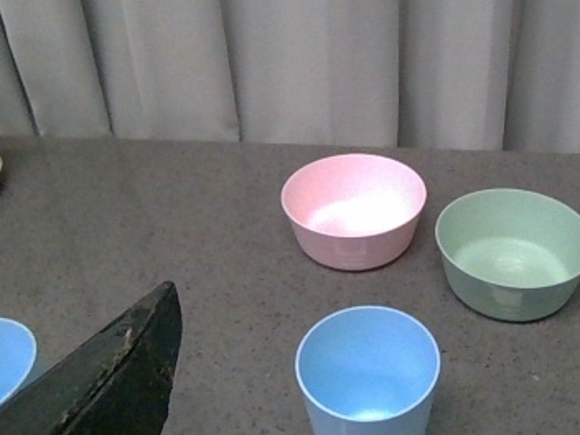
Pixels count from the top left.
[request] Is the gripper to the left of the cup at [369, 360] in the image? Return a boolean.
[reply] False
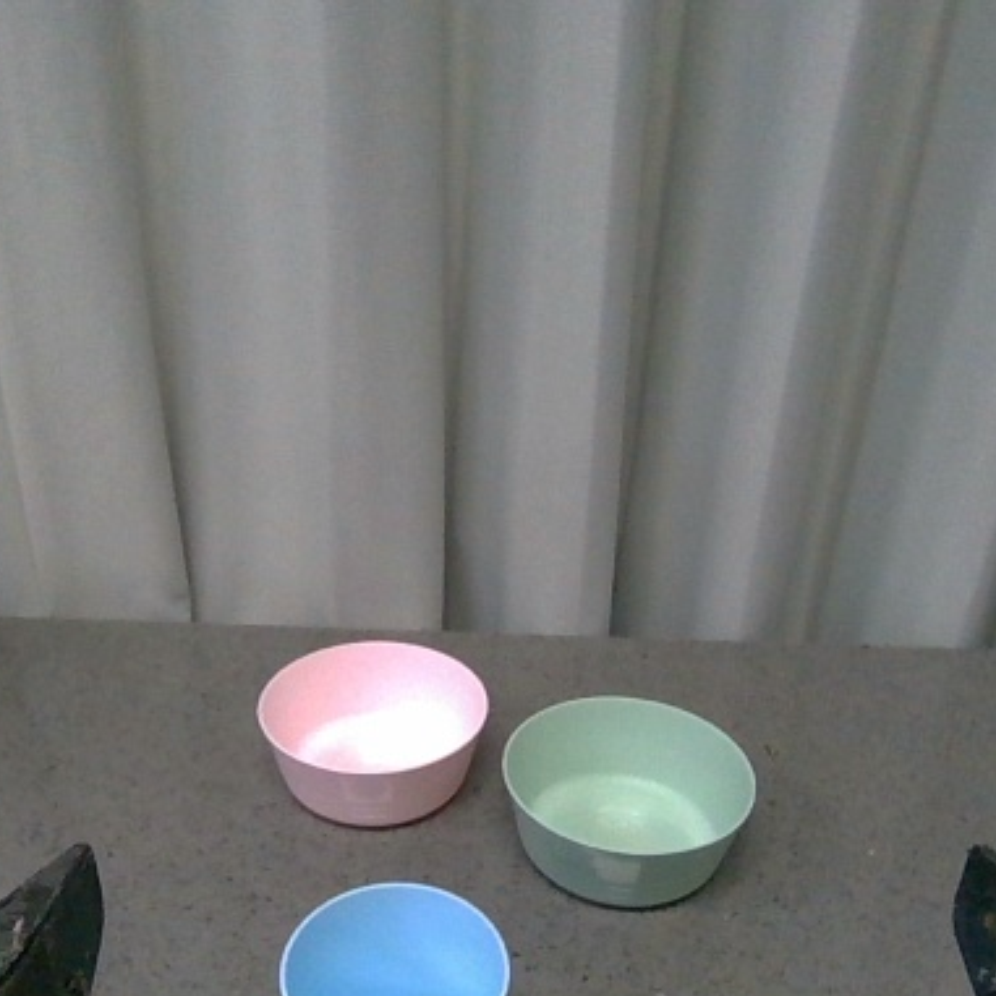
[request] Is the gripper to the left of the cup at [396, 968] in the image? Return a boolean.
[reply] False
